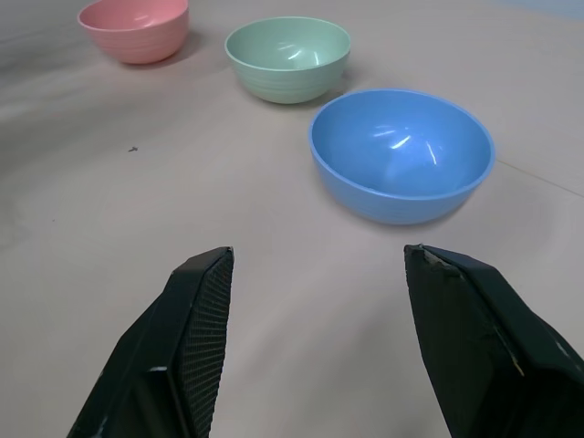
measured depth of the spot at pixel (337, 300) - 22.1 centimeters.
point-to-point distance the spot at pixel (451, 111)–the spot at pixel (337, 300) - 17.5 centimeters.
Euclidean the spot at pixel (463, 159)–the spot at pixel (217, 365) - 25.0 centimeters.
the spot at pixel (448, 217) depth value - 26.8 centimeters.
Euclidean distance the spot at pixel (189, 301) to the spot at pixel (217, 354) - 2.0 centimeters.
